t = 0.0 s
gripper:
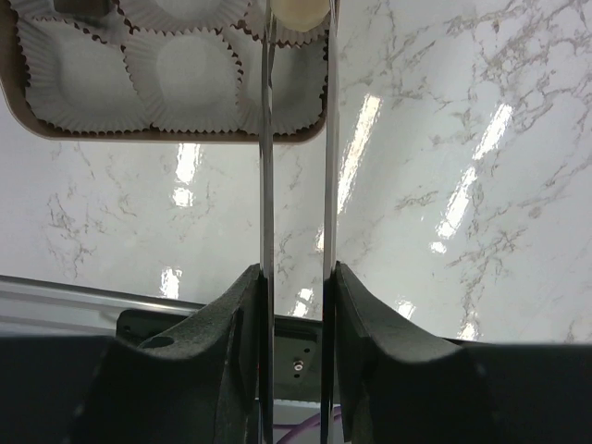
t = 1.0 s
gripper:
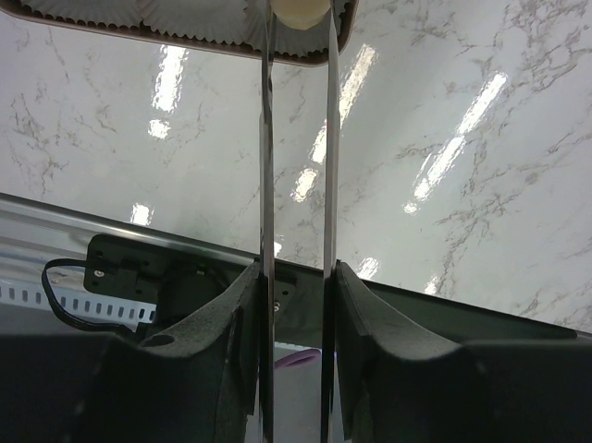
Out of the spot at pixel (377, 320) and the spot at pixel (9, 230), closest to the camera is the spot at pixel (377, 320).
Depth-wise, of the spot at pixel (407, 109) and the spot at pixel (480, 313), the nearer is the spot at pixel (407, 109).
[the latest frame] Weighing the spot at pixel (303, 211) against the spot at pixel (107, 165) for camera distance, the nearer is the spot at pixel (107, 165).
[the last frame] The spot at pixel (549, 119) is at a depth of 11.9 in.
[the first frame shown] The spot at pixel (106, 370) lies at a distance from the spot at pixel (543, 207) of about 15.6 in.
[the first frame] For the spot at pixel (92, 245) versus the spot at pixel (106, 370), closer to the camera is the spot at pixel (106, 370).
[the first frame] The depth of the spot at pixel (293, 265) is 13.5 in.
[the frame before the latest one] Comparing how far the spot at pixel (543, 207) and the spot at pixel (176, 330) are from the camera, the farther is the spot at pixel (543, 207).
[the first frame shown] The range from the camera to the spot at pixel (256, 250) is 13.0 in.
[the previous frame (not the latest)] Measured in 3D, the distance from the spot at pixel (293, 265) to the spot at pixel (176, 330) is 10.4 in.
